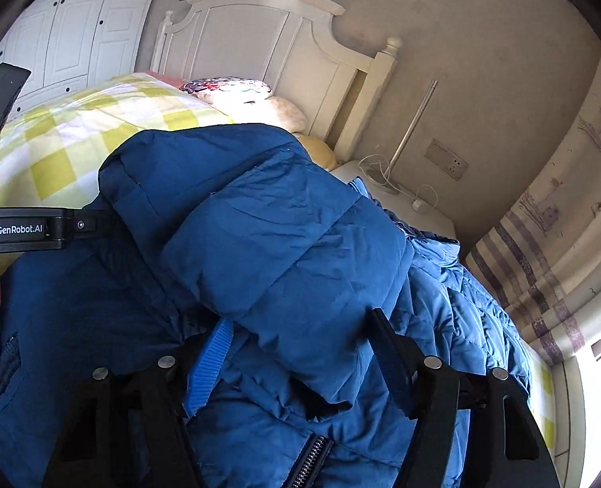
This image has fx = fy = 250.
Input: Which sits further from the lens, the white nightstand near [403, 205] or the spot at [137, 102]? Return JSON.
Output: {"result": "white nightstand near [403, 205]"}
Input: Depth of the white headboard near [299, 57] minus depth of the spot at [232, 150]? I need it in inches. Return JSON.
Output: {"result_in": 27.3}
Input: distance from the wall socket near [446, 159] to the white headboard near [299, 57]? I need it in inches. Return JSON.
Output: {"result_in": 29.0}
